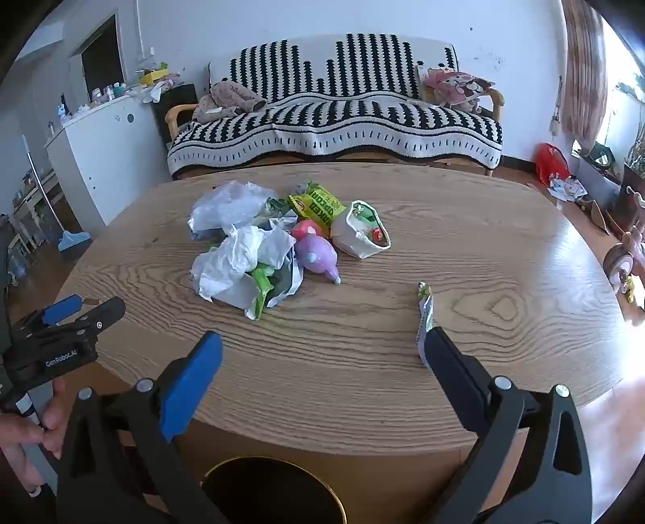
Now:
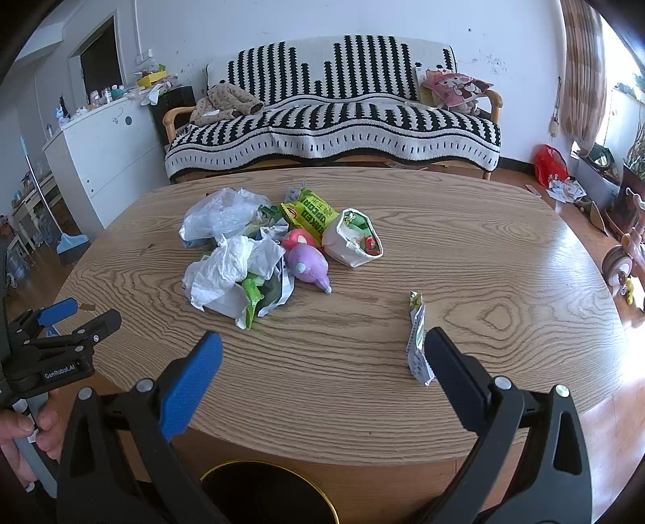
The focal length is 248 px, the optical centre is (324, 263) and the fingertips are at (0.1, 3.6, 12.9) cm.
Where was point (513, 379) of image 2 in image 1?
[515, 376]
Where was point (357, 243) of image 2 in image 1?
[365, 235]
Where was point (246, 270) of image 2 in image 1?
[256, 260]
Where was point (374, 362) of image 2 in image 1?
[384, 351]
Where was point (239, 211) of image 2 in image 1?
[247, 203]
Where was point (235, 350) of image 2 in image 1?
[244, 341]
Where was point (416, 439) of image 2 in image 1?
[427, 427]
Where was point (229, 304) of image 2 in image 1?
[238, 295]
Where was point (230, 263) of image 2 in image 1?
[240, 252]
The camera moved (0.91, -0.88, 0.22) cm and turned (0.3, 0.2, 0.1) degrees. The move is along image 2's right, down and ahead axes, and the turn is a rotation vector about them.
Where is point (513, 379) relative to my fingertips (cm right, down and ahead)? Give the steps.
Same point in image 1: (515, 376)
Lens distortion: too large to triangulate
Depth ~ 17.9 cm
Right of the camera ~ 19.7 cm
Down from the camera ~ 12.0 cm
Offset = (right, down, depth) - fingertips = (19.7, 12.0, 17.9) - (0.1, 3.6, 12.9) = (19.6, 8.4, 5.0) cm
Between the fingers? no
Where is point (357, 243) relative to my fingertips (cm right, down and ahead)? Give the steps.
Same point in image 1: (365, 235)
Lens distortion: small
Without the rotation = (365, 235) rotated by (-0.3, -0.2, -0.1) degrees = (364, 236)
Parallax in x = 364 - 357 = 7 px, too small to triangulate
Depth ~ 29.5 cm
Right of the camera = (x - centre x) * depth / focal length = (357 - 324) * 29.5 / 248 = 3.9 cm
Down from the camera = (y - centre y) * depth / focal length = (243 - 263) * 29.5 / 248 = -2.4 cm
Offset = (right, down, depth) - fingertips = (3.9, -2.4, 29.5) - (0.1, 3.6, 12.9) = (3.8, -6.0, 16.6) cm
Between the fingers? no
